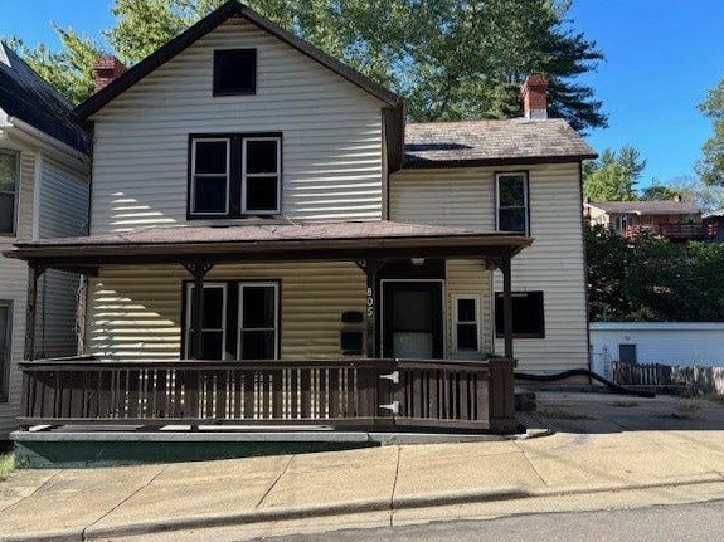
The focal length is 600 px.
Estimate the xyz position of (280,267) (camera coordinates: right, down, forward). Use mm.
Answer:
(-1575, -72, 11462)

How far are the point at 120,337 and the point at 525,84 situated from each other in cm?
1280

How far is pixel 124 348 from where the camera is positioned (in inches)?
450

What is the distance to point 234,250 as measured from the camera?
8.98 metres

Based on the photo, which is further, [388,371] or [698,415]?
[698,415]

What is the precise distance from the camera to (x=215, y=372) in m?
8.78

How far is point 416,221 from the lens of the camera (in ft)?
48.2

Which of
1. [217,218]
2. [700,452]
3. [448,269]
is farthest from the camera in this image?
[448,269]

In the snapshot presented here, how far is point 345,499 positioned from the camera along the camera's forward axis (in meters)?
6.31

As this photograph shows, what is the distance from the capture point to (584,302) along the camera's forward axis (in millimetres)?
14540

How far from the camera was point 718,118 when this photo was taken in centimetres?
5182

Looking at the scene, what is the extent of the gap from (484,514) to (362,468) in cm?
203

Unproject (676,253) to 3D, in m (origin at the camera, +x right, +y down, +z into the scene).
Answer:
(15.51, -0.87, 29.94)

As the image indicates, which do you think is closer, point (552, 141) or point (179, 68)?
point (179, 68)

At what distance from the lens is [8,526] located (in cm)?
627

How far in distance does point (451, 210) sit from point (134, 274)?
754cm

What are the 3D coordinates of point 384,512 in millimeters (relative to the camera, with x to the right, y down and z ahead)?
(230, 2469, 6125)

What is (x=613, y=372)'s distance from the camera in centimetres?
1989

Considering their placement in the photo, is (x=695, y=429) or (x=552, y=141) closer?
(x=695, y=429)

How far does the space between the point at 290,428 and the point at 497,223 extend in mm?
8144

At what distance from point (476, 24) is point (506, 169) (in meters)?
15.3

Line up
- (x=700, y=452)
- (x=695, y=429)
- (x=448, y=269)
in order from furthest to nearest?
(x=448, y=269) > (x=695, y=429) > (x=700, y=452)

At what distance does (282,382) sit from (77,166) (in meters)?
8.53
